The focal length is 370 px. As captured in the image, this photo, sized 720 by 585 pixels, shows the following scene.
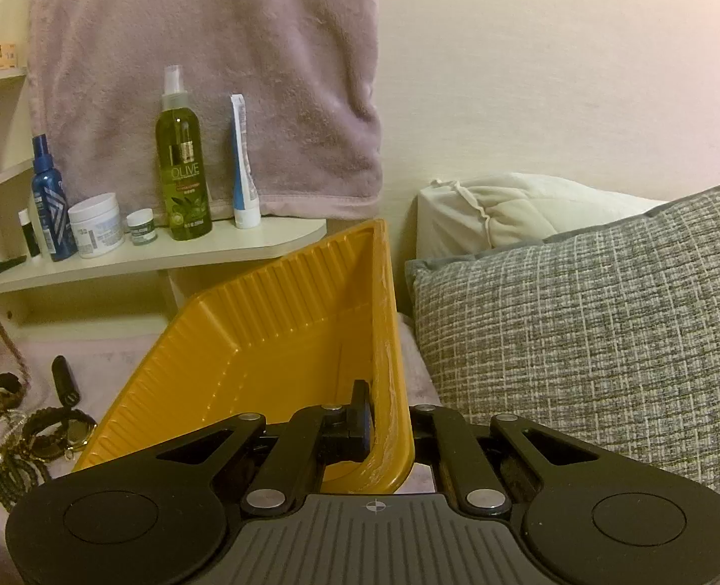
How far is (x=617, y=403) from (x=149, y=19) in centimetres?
51.0

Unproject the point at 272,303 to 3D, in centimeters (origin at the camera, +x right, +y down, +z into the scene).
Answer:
(-7.0, 0.8, 30.4)

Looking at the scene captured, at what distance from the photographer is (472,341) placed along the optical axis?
0.279 meters

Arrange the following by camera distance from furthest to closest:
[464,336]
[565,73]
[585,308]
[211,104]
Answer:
[565,73] > [211,104] > [464,336] > [585,308]

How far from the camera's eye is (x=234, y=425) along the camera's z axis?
3.24 inches

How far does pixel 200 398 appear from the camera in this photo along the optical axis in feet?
0.792

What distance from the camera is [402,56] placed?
36.4 centimetres

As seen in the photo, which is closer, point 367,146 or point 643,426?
point 643,426

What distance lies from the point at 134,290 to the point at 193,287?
13.2cm

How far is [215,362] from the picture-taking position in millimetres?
284

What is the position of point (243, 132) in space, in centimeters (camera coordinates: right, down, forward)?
(-11.3, -15.3, 33.4)

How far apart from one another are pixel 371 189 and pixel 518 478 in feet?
1.184

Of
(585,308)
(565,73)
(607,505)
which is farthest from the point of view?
(565,73)

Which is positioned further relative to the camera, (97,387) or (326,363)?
(97,387)

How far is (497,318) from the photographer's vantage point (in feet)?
0.889

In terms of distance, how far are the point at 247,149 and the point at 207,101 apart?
0.068m

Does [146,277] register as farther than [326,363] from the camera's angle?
Yes

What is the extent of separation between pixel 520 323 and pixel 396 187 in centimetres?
24.7

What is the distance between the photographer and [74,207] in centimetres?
32.6

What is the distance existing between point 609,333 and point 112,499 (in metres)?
0.255

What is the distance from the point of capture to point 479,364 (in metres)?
0.267

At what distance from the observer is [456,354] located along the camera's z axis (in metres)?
0.288

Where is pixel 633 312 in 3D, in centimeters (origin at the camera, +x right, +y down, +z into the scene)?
(17.4, 1.2, 20.1)
